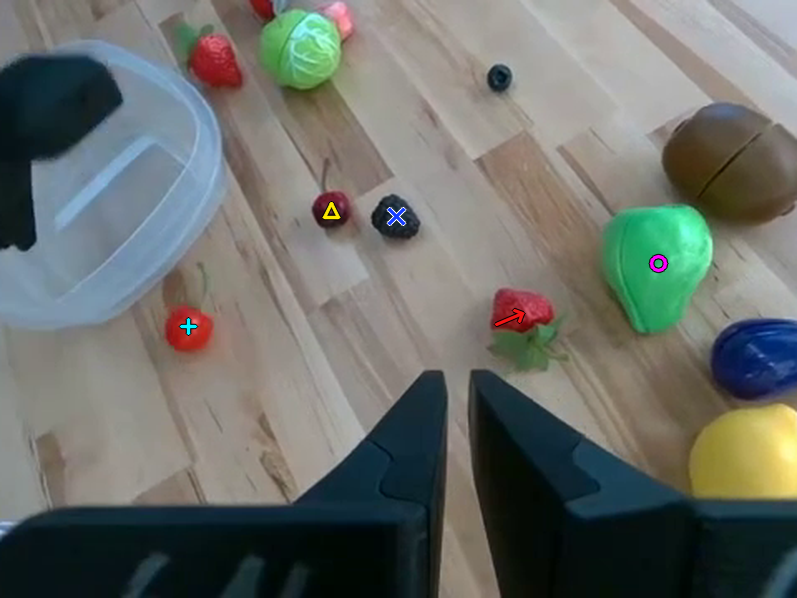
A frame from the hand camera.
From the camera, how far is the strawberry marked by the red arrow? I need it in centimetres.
about 26.1 cm

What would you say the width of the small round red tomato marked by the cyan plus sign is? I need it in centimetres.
about 2.6 cm

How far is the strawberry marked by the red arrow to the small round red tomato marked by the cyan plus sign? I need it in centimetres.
about 18.4 cm

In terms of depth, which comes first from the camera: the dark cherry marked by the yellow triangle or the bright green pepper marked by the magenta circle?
the bright green pepper

